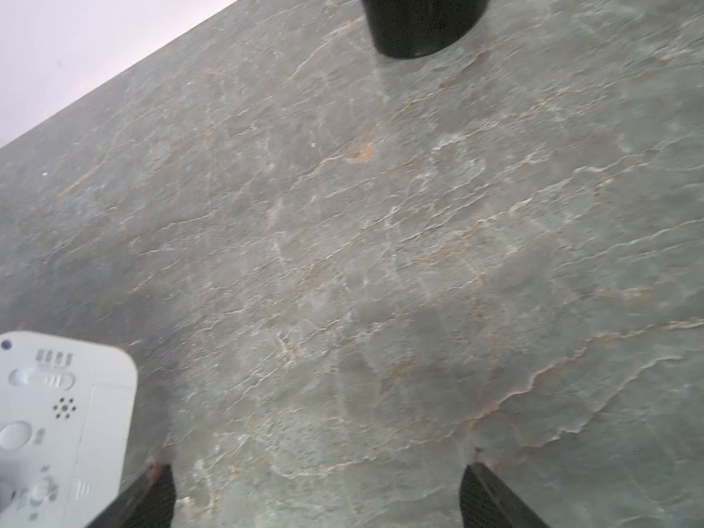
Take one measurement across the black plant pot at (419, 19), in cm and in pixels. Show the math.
True size ≈ 7.7 cm
Opposite edges: (367, 23), (475, 23)
Size in pixels = 475 - 367 = 108 px
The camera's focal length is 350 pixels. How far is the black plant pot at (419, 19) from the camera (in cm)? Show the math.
Distance from the camera = focal length · true size / size in pixels = 350 · 7.7 / 108 = 25.0 cm
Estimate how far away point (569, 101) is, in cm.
20.3
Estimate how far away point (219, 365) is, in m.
0.236
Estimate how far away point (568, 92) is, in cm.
20.6
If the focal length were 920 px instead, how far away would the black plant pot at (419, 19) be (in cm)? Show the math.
Distance from the camera = focal length · true size / size in pixels = 920 · 7.7 / 108 = 65.6 cm
